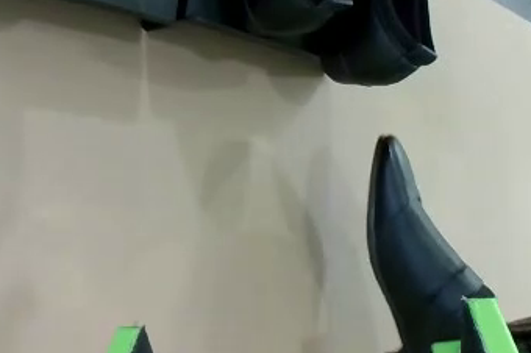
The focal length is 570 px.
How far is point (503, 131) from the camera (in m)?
0.894
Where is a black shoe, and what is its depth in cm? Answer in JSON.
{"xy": [425, 278], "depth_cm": 46.9}
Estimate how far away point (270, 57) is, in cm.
56.4
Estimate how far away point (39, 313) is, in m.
0.363
